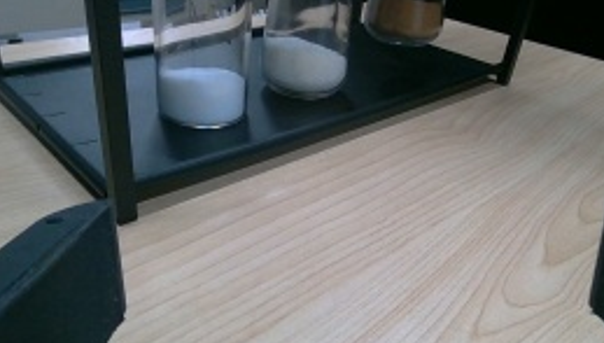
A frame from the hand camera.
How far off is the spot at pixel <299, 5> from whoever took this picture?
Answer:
About 38.2cm from the camera.
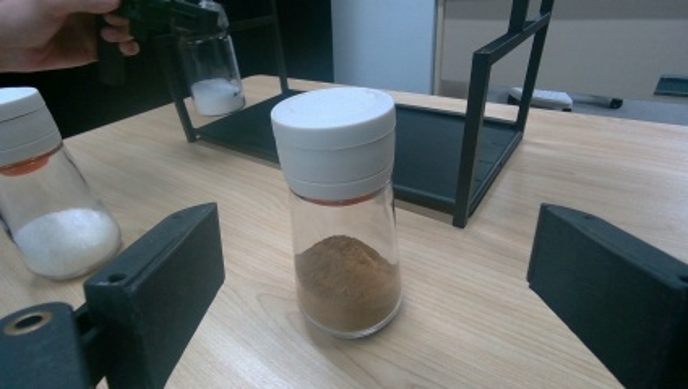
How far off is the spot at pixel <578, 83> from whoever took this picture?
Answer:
About 143.7cm from the camera.
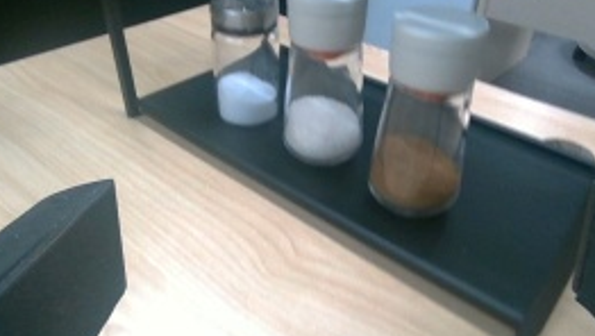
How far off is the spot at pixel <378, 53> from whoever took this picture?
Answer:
About 68.0cm from the camera.
